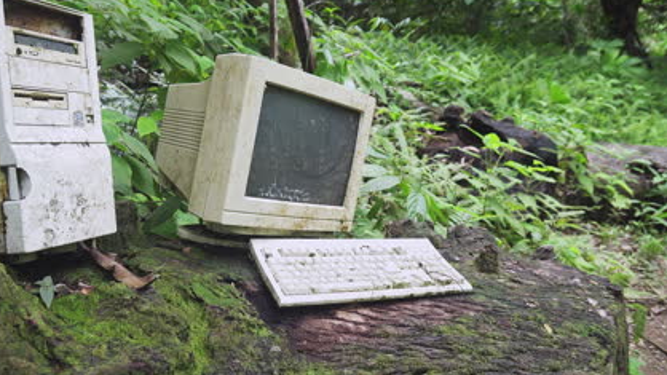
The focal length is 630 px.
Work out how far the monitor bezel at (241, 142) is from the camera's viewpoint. The depth is 121.4 cm.
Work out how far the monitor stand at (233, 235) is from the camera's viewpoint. The depth is 132.1 cm.
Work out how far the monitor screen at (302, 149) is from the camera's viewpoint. The depth is 137.2 cm.
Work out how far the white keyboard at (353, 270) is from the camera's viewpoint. The depth is 122.6 cm.
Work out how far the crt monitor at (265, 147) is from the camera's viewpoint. The depth is 128.7 cm.
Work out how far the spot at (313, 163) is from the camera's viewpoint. The depth is 140.5 cm.
